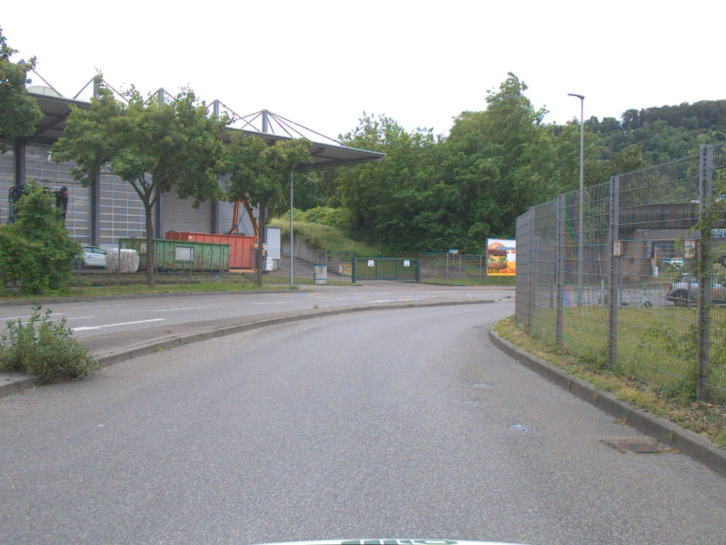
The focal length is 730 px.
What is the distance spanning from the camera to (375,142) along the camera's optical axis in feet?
226

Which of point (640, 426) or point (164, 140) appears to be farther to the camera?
point (164, 140)

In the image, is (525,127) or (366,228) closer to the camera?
(525,127)

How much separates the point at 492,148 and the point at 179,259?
30839 millimetres

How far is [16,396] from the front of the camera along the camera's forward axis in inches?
320

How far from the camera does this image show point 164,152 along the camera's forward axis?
3079cm

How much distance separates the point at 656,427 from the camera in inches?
275

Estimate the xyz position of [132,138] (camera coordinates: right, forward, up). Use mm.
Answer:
(-9862, 31337, 5457)

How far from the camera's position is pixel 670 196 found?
814 cm

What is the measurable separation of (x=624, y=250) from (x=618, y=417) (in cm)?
259

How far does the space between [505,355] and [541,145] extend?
49.2m

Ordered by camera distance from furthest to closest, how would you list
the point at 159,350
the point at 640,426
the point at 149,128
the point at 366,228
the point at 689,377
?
the point at 366,228, the point at 149,128, the point at 159,350, the point at 689,377, the point at 640,426

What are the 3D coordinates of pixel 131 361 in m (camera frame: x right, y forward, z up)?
(-3.52, 11.13, -1.29)

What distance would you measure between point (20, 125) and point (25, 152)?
22.4 metres

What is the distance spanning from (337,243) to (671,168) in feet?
200

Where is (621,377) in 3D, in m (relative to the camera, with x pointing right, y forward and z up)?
(3.18, 9.03, -1.23)

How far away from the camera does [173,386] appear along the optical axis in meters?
9.07

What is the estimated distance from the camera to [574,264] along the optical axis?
11589 millimetres

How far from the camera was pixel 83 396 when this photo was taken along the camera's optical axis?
8.31m

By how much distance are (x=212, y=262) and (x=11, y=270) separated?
18.3 m

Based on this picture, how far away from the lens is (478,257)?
61411 millimetres

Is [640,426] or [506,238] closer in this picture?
[640,426]

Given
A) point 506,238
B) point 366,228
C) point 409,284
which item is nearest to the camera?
point 409,284
